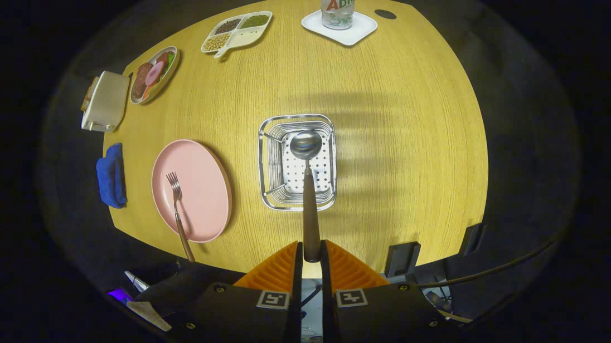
Q1. Pick the nearer of the spot at pixel (364, 280) and the fork at pixel (177, 209).
A1. the spot at pixel (364, 280)

Q2. Pick the nearer of the spot at pixel (212, 89) and the spot at pixel (449, 204).
A2. the spot at pixel (449, 204)

Q3. Pick the nearer of the spot at pixel (257, 285) and the pink plate at pixel (202, 176).
A3. the spot at pixel (257, 285)

